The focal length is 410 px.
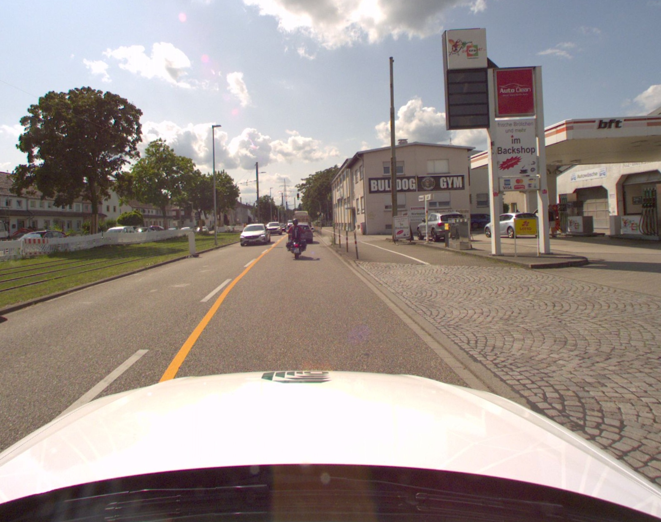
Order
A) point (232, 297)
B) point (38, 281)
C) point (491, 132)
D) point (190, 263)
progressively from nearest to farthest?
1. point (232, 297)
2. point (38, 281)
3. point (491, 132)
4. point (190, 263)

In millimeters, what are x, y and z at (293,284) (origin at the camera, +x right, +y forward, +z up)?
(-927, 9662, -519)

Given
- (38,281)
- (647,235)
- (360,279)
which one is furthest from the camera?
(647,235)

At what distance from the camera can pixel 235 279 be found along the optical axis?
10450 millimetres

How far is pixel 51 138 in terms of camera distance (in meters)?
25.0

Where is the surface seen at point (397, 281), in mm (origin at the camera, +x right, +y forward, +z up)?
(1500, 9867, -441)

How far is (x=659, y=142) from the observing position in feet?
61.7

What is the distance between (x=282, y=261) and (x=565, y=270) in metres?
8.87

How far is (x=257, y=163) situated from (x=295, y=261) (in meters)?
44.2

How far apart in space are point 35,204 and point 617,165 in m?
59.7

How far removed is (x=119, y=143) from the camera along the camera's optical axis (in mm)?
28218

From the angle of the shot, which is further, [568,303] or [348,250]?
[348,250]

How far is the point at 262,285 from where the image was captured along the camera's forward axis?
31.4 feet

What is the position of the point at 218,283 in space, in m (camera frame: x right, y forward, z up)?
(-2.75, 9.75, -0.52)

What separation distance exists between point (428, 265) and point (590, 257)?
5294 millimetres

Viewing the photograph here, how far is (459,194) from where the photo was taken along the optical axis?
38.0 metres

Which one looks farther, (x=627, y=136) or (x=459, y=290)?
(x=627, y=136)

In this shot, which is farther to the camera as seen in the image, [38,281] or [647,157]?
[647,157]

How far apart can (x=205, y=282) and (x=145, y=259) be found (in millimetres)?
9611

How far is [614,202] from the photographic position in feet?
103

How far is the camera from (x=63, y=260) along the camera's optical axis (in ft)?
64.9

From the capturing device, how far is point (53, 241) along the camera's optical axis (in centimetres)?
2295

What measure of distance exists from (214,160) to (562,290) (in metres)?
25.3
